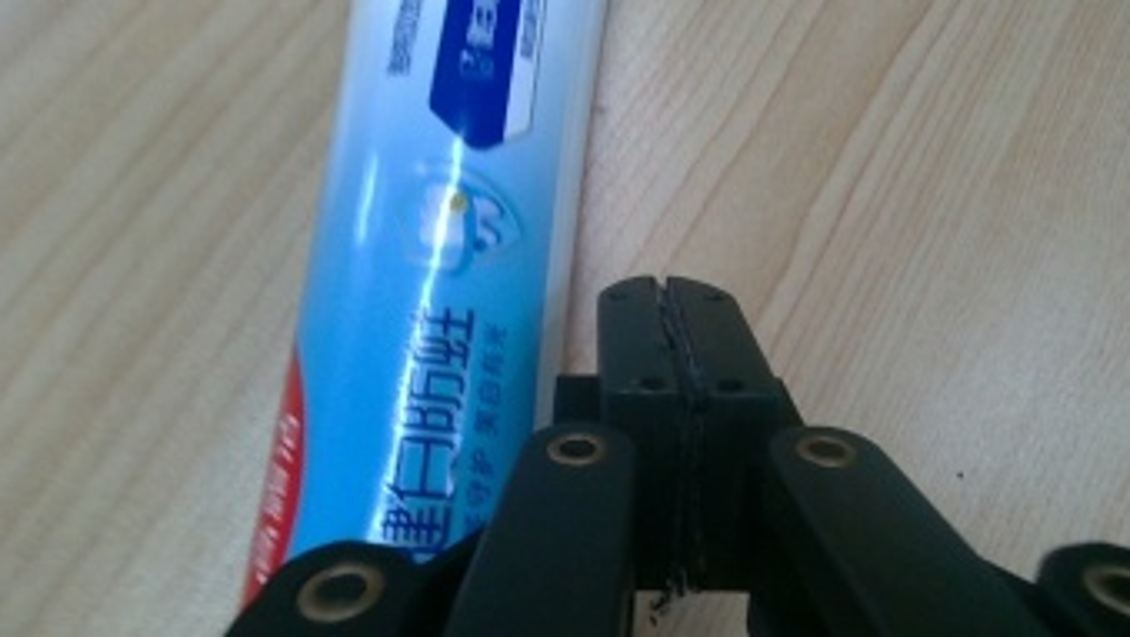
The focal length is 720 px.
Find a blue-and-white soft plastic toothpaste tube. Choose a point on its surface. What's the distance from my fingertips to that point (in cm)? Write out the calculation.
Where the fingertips would meet: at (678, 391), depth ≈ 11.2 cm
Blue-and-white soft plastic toothpaste tube: at (428, 341), depth ≈ 9.5 cm
Forward = object depth − fingertip depth = 9.5 − 11.2 = -1.7 cm
Right of the fingertips ≈ -3.4 cm
Down from the fingertips ≈ -0.8 cm
Straight-line distance = √(forward² + right² + down²) = √((-1.7)² + (-3.4)² + (-0.8)²) = 3.9 cm
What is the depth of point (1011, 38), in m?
0.15
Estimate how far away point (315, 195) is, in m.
0.13
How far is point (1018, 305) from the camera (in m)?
0.14
